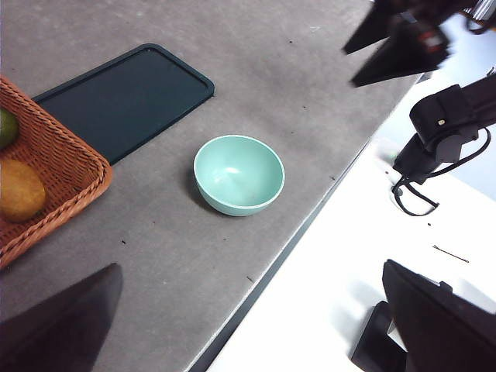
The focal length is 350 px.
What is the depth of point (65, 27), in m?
0.63
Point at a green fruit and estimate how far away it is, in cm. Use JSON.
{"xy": [7, 129], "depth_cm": 42.5}
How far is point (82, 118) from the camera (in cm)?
51.5
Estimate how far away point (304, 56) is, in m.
0.73
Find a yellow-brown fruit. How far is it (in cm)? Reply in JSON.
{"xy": [19, 190], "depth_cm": 37.6}
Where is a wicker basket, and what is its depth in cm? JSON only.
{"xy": [61, 155], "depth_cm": 43.0}
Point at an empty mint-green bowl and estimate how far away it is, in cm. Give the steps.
Pixel: (238, 173)
Edges: (194, 175), (284, 175)
Span in pixels = 284 - 194 = 90 px
Actual span ≈ 12.3 cm
Distance from the camera = focal length * actual span / span in pixels = 350 * 12.3 / 90 = 47.8 cm
